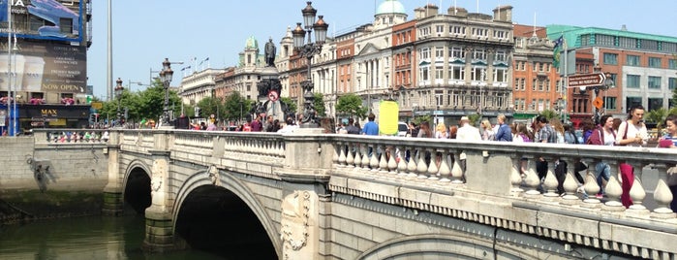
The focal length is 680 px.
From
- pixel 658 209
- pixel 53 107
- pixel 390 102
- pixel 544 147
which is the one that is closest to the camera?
pixel 658 209

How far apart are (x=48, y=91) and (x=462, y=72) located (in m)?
44.7

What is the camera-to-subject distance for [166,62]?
32.2 meters

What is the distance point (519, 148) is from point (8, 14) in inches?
2086

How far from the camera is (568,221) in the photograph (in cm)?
763

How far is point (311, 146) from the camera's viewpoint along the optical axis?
535 inches

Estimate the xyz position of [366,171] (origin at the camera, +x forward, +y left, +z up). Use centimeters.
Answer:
(1216, -50, -73)

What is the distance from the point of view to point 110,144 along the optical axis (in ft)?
121

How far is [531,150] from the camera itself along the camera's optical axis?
8.39 m

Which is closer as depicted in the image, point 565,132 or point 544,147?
point 544,147

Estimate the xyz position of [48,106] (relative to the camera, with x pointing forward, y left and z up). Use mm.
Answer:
(54781, 23201, 1901)

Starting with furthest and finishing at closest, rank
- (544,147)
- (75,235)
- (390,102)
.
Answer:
1. (75,235)
2. (390,102)
3. (544,147)

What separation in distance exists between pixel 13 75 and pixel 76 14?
748cm

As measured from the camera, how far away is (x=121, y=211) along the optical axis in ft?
119

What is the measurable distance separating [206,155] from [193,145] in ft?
6.82

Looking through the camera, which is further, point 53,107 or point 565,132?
point 53,107

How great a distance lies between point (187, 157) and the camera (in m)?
22.7

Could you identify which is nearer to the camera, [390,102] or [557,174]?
[557,174]

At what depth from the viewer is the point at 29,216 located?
34688 millimetres

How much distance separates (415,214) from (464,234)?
1210mm

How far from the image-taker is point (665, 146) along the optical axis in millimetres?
8227

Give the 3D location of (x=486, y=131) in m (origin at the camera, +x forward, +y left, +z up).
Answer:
(14.32, -3.10, -0.03)

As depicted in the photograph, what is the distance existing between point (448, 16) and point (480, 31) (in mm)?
5482
